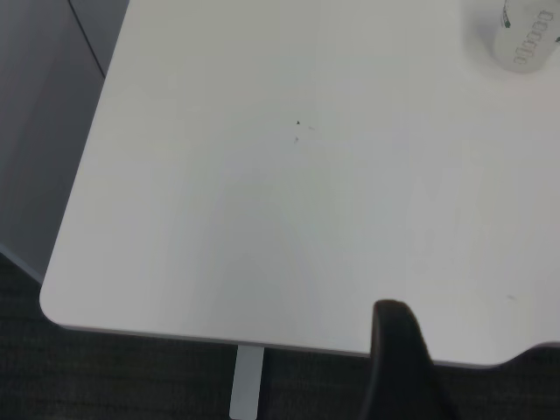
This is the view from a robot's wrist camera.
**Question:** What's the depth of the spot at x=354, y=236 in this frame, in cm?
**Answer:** about 52.1 cm

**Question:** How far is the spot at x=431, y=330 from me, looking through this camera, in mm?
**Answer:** about 479 mm

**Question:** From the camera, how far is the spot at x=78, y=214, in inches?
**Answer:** about 21.4 in

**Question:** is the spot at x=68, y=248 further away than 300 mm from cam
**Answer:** yes

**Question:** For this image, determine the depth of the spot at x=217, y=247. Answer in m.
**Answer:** about 0.522 m

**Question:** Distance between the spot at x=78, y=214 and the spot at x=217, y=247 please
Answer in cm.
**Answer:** about 14.7 cm

